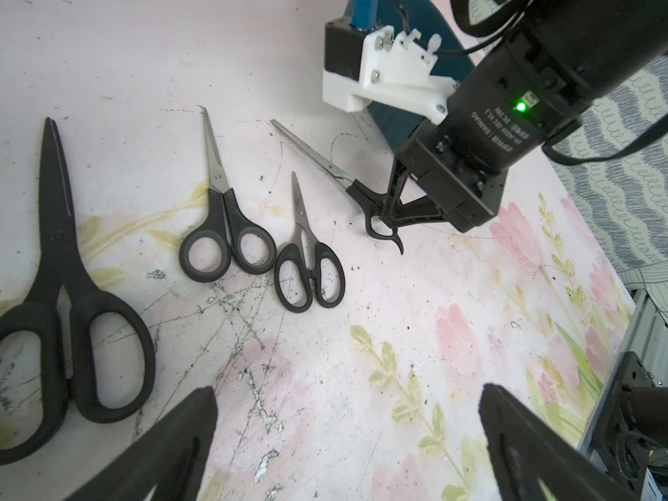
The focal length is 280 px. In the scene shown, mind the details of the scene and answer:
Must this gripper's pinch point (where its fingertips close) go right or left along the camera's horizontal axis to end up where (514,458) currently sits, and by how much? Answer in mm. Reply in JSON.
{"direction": "right", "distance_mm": 48}

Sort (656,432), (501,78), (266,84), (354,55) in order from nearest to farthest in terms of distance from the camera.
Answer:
1. (501,78)
2. (354,55)
3. (266,84)
4. (656,432)

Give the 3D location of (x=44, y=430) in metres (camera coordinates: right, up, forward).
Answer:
(-0.132, -0.077, 0.138)

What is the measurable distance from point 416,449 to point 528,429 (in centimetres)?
17.9

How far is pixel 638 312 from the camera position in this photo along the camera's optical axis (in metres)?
0.484

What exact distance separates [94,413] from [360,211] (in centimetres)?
22.4

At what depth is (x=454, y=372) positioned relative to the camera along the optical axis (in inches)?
10.28

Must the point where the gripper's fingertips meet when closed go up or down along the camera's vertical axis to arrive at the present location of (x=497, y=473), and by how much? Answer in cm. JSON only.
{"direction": "down", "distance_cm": 1.8}

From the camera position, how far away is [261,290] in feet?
0.689

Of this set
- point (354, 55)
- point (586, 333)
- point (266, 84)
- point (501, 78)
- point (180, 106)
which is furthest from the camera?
point (586, 333)

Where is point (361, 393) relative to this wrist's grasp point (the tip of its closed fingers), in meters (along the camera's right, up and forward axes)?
(0.016, -0.054, 0.121)

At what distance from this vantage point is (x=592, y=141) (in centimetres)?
52.9

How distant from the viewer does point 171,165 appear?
0.693 ft

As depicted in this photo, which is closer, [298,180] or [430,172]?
[430,172]

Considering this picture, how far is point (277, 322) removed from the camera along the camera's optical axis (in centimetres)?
20.7

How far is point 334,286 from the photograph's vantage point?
0.237 metres

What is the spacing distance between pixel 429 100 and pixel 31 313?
0.235 m

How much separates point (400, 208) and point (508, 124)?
0.109 metres

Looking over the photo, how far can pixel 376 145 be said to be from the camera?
0.320 metres

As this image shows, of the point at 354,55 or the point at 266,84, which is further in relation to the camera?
the point at 266,84

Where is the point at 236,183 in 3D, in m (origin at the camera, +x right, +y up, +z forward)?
(-0.077, 0.051, 0.229)

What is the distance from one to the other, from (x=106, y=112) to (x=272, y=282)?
0.160 metres

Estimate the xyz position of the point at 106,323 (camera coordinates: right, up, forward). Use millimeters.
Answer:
(-128, -38, 166)

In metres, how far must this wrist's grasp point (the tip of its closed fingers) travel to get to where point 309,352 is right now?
0.118

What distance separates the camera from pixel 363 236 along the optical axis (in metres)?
0.268

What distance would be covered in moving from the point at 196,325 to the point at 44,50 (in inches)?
8.10
